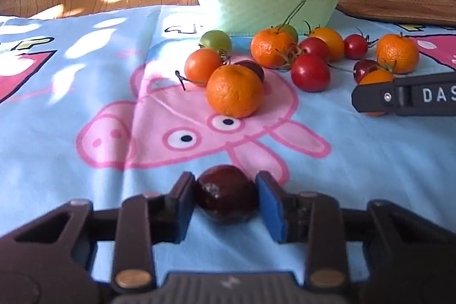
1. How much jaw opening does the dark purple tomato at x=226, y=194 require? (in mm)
roughly 30mm
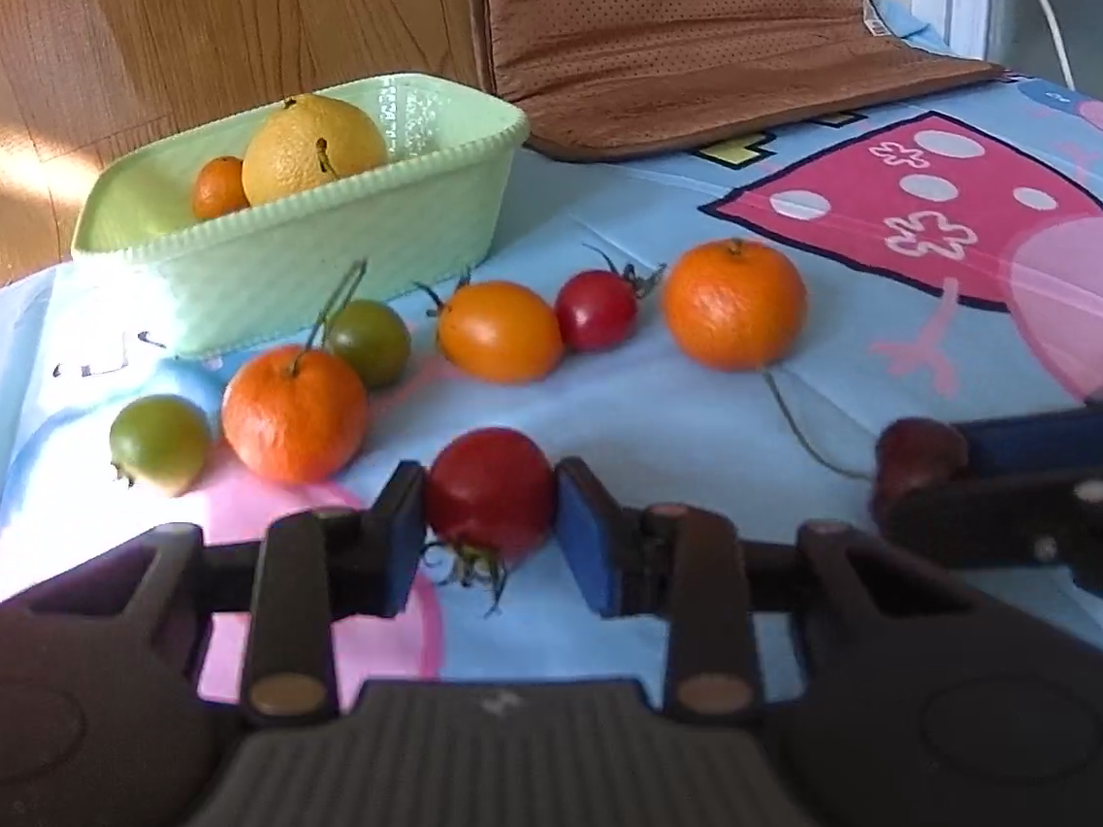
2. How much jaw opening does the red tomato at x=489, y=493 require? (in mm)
roughly 28mm
